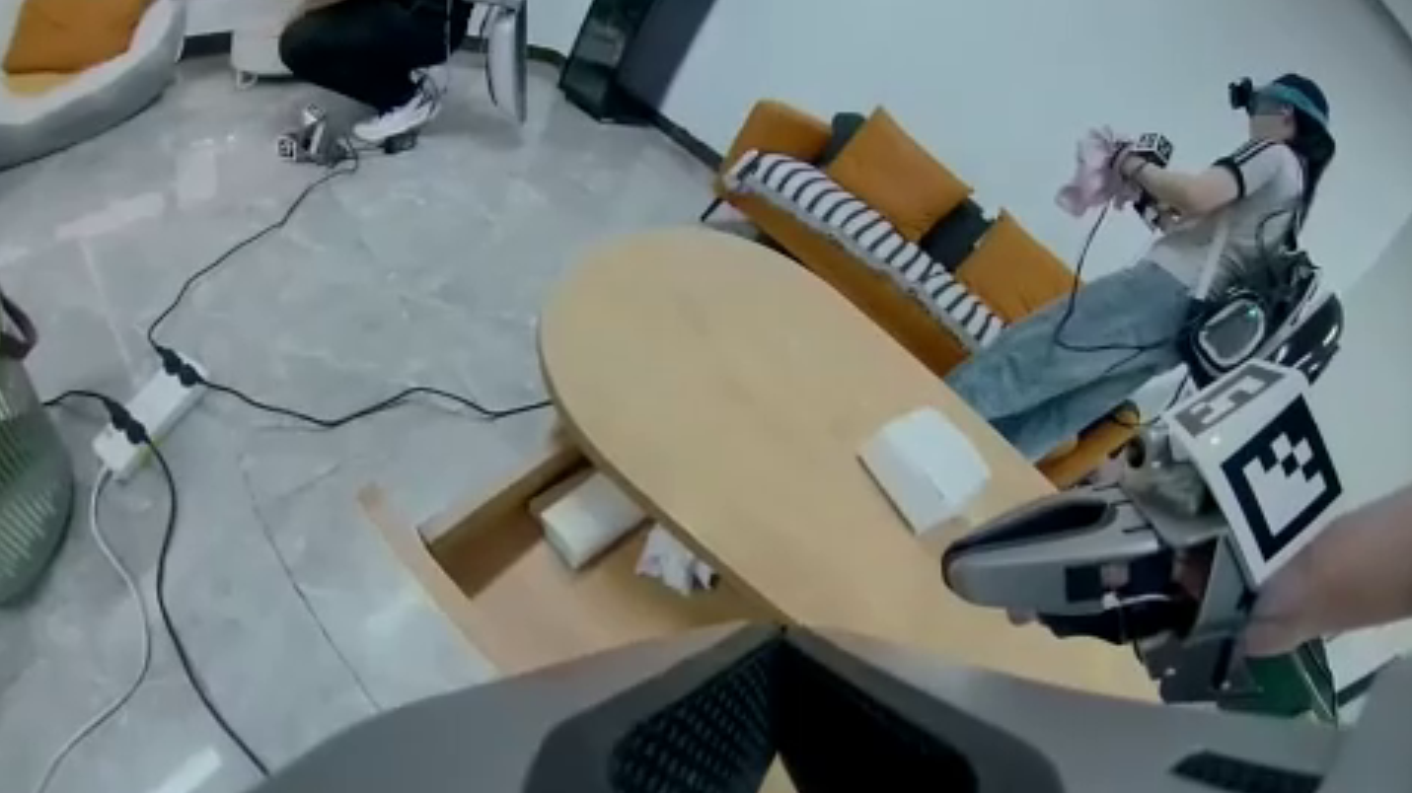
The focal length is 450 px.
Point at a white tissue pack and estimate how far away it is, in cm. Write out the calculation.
Pixel: (928, 463)
Endpoints: (892, 421), (961, 513)
Size in pixels = √((961 - 892)² + (513 - 421)²) = 115 px
Physical size ≈ 10.2 cm
Depth = focal length × physical size / size in pixels = 450 × 10.2 / 115 = 39.9 cm
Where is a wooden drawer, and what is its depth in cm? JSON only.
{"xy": [489, 557], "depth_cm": 28.9}
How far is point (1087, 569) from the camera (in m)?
0.169
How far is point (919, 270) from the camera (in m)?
1.440
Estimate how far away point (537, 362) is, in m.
0.837
